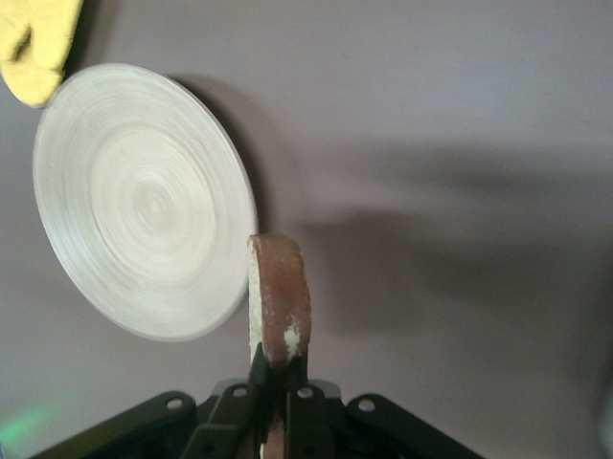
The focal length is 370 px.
13 cm: is the spot at (594, 363) farther than that from the camera?
=> Yes
Which is at a greater distance from the camera, the spot at (48, 171) or the spot at (51, 324)?
=> The spot at (51, 324)
The spot at (235, 120) — depth?
=> About 37.1 cm
Please estimate how far the spot at (594, 363) lies from the spot at (56, 426).
=> About 80.4 cm
Q: distance between the spot at (457, 116) and the spot at (48, 171)?
=> About 45.5 cm
Give me the range from the camera to the spot at (71, 94).
=> About 39.0 cm
Measured from the camera, is the spot at (457, 116) farther than the spot at (56, 426)?
=> No
How far would I have to move to get from the spot at (51, 324) to the spot at (71, 94) in a straight line?
=> About 38.4 cm
